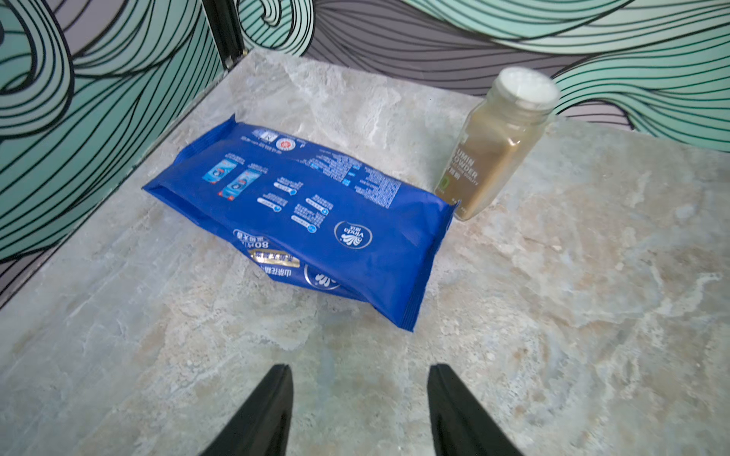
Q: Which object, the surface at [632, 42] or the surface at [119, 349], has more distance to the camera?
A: The surface at [632, 42]
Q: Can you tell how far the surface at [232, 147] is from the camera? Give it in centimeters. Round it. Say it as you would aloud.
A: Twenty-two centimetres
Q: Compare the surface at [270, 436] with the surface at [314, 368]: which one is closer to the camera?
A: The surface at [270, 436]
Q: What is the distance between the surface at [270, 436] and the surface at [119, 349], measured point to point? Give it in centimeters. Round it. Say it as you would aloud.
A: Sixteen centimetres
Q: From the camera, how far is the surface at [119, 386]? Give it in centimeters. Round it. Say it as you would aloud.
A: Sixteen centimetres
